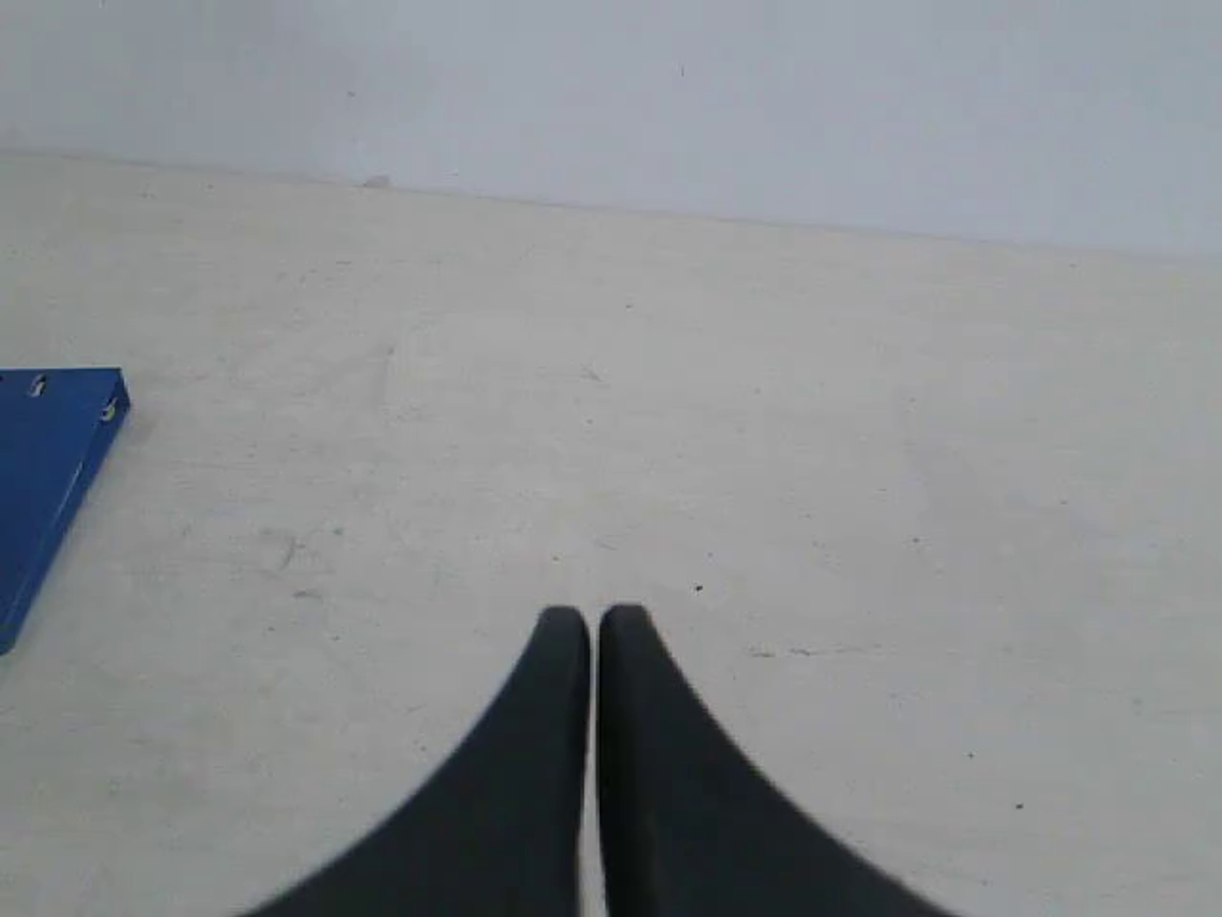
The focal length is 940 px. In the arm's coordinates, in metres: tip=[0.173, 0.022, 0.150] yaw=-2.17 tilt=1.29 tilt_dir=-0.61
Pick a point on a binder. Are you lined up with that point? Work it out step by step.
Binder: at (46, 478)
Going straight down, the gripper lands: below the image
Error right in the image ≈ -0.219 m
Error up in the image ≈ 0.219 m
Image right, in the arm's axes = (cos(yaw), sin(yaw)) = (cos(-2.17), sin(-2.17)) = (-0.564, -0.826)
Image up, in the arm's axes = (-sin(yaw), cos(yaw)) = (0.826, -0.564)
Move = error right × image right + error up × image up = -0.219 × (-0.564, -0.826) + 0.219 × (0.826, -0.564) = (0.304, 0.057) m
Target = tip + move = (0.173, 0.022) + (0.304, 0.057) = (0.477, 0.079) m
Distance to move = √(0.304² + 0.057²) = 0.309 m
Lined up (within 0.02 m)? 0.309 ≥ 0.02, so no
